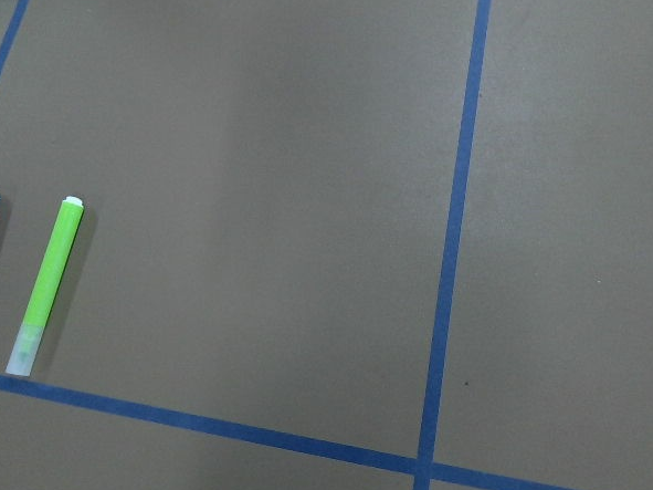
Length of the straight line joining the spot at pixel 612,96 and the spot at pixel 114,11? [cm] Digits only.
Answer: 41.9
Is the spot at pixel 114,11 more than 70 cm from where the picture was taken?
Answer: No
The spot at pixel 612,96 or the spot at pixel 65,29, which one's closer?
Answer: spot at pixel 612,96
How far is the spot at pixel 253,327 from the spot at pixel 166,444? [cm] Digits only.
Answer: 9.6
Along the viewing direction, how far away is the spot at pixel 253,327? [cm] Digits only.
Answer: 36.2
Tell me the distance from the camera to the spot at pixel 477,360. [cm] Digits only.
Answer: 34.4
Is the spot at pixel 223,433 at less than 63 cm from the camera?
Answer: Yes
What distance separates the spot at pixel 166,444 from the camera? [cm] Digits only.
Answer: 34.7
